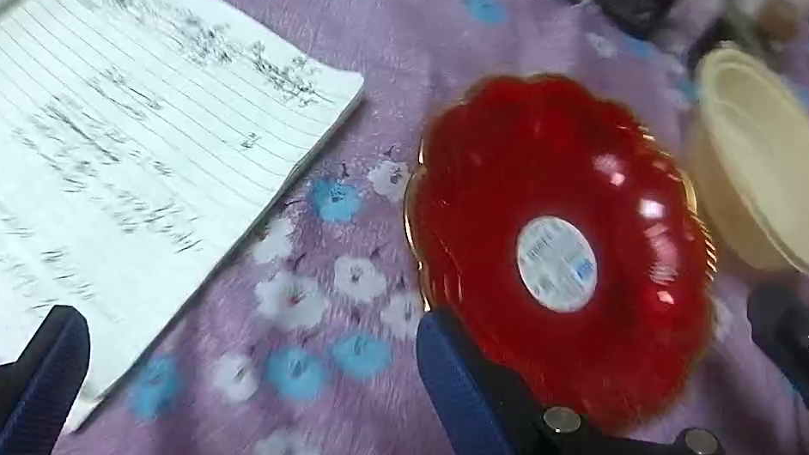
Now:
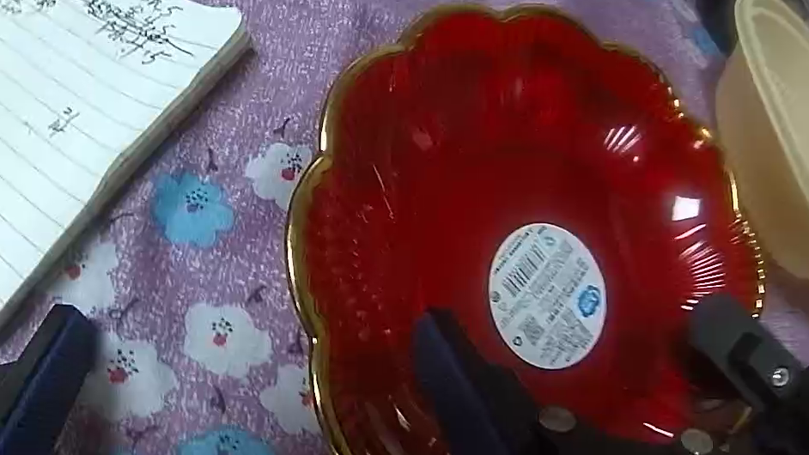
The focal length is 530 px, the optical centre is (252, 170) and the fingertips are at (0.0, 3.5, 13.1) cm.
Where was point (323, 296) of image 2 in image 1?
[424, 254]
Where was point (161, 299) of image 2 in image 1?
[319, 253]
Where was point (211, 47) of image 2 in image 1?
[345, 98]
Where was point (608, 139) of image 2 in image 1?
[598, 162]
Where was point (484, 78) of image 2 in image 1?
[515, 121]
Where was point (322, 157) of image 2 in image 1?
[422, 169]
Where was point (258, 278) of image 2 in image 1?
[377, 242]
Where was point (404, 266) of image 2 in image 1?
[466, 238]
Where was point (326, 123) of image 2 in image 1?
[424, 149]
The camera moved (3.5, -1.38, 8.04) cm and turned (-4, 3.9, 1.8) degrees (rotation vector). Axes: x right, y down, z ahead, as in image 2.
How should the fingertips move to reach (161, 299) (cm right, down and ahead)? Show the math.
Match in image 1: (319, 253)
Lens distortion: small
Corrected for the turn = (319, 253) rotated by (4, -3.9, -1.8) degrees = (284, 213)
Shift in x = 284 - 161 = 123 px
Pixels from centre = 284 - 252 = 32 px
Depth = (focal length × move right - pixels from centre × move ahead) / shift = (530 × 3.5 - 32 × 8.04) / 123 = (1855 - 257.28) / 123 = 1597.72 / 123 = 13.0 cm
Right of the camera ≈ -2.3 cm
Down from the camera ≈ 3.3 cm
From the fingertips = (right, down, depth) - fingertips = (-2.3, 3.3, 13.0) - (0.0, 3.5, 13.1) = (-2.3, -0.2, -0.1) cm
If I closed now, would that point be between the fingertips? maybe
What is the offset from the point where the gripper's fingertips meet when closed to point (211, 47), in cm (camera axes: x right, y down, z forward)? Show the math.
Match in image 1: (345, 98)
Lens distortion: small
Corrected for the turn = (345, 98) rotated by (4, -3.9, -1.8) degrees = (306, 58)
Shift in x = 306 - 211 = 95 px
Pixels from centre = 306 - 252 = 54 px
Depth = (focal length × move right - pixels from centre × move ahead) / shift = (530 × 3.5 - 54 × 8.04) / 95 = (1855 - 434.16) / 95 = 1420.84 / 95 = 15.0 cm
Right of the camera = (x - centre x) × depth / focal length = (211 - 252) × 15.0 / 530 = -1.2 cm
Down from the camera = (y - centre y) × depth / focal length = (47 - 170) × 15.0 / 530 = -3.5 cm
From the fingertips = (right, down, depth) - fingertips = (-1.2, -3.5, 15.0) - (0.0, 3.5, 13.1) = (-1.2, -7.0, 1.9) cm
If I closed now, would that point be between the fingertips? no
